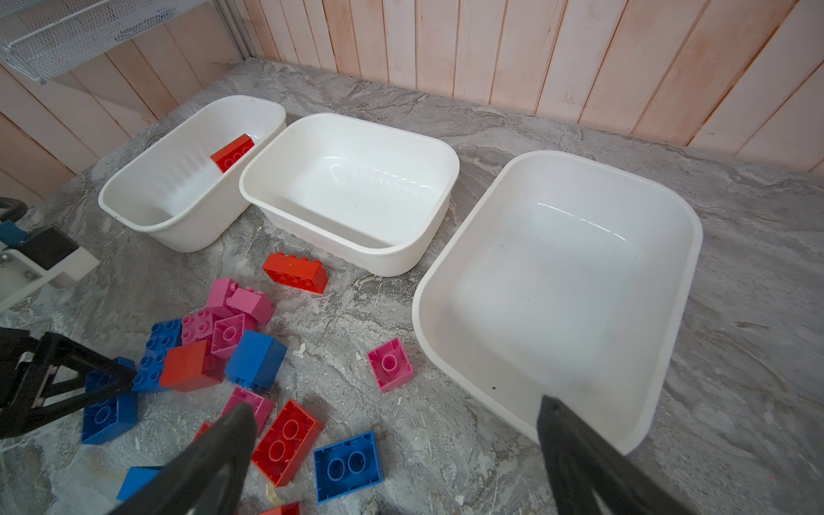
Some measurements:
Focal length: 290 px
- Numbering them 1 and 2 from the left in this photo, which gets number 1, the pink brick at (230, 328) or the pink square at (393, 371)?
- the pink brick
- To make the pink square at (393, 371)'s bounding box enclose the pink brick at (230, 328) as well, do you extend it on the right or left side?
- left
